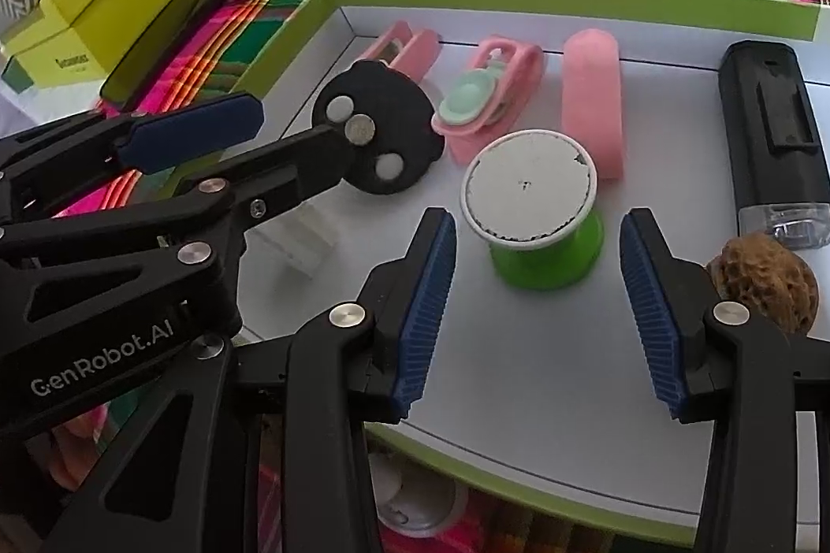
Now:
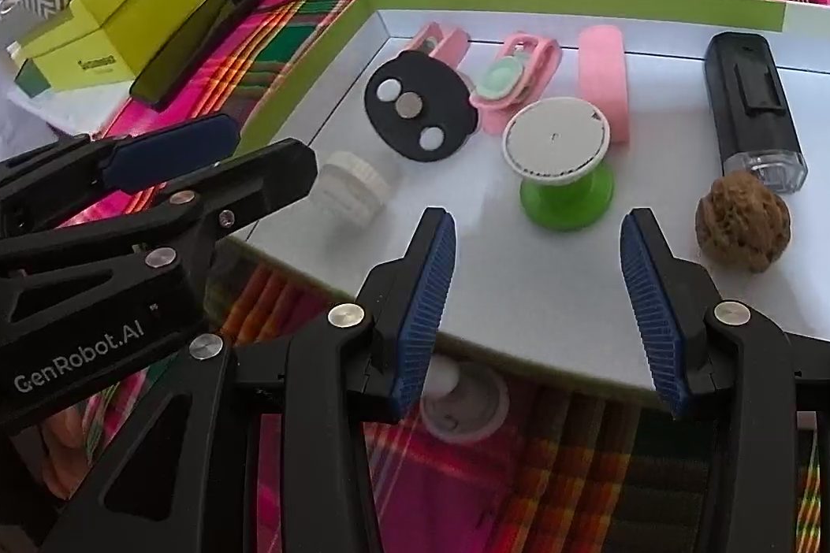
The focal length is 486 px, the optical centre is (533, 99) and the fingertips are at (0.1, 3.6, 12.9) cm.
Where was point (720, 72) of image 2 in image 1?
[737, 94]
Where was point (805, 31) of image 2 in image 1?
out of view
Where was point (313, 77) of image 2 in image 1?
[268, 85]
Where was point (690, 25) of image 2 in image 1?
[701, 30]
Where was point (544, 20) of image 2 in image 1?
[527, 21]
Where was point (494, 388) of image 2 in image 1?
[449, 489]
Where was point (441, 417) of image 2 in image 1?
[390, 513]
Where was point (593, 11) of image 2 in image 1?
[585, 11]
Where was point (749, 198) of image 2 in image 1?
[770, 276]
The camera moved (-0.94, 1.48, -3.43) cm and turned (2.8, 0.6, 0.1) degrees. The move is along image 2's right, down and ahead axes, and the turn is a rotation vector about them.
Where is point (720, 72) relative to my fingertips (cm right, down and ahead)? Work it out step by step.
In image 1: (737, 94)
Lens distortion: small
With the camera's turn undone = (737, 94) rotated by (-2.8, -0.6, -0.1) degrees = (731, 117)
Parallax in y = 117 − 72 = 45 px
Pixels from centre = 117 − 99 = 18 px
Depth = (focal length × move down − pixels from centre × move ahead) ÷ parallax = (486 × 1.48 − 18 × (-3.43)) ÷ 45 = (719.28 − (-61.74)) ÷ 45 = 781.02 ÷ 45 = 17.4 cm
Right of the camera ≈ 7.1 cm
Down from the camera ≈ -1.0 cm
From the fingertips = (right, down, depth) − fingertips = (7.1, -1.0, 17.4) − (0.1, 3.6, 12.9) = (7.0, -4.6, 4.5) cm
Between the fingers? no
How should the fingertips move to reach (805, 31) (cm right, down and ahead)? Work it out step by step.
In image 1: out of view, so can't triangulate
Depth ≈ 17.2 cm
Right of the camera ≈ 11.0 cm
Down from the camera ≈ -2.7 cm
From the fingertips = (right, down, depth) − fingertips = (11.0, -2.7, 17.2) − (0.1, 3.6, 12.9) = (10.9, -6.3, 4.3) cm
Between the fingers? no
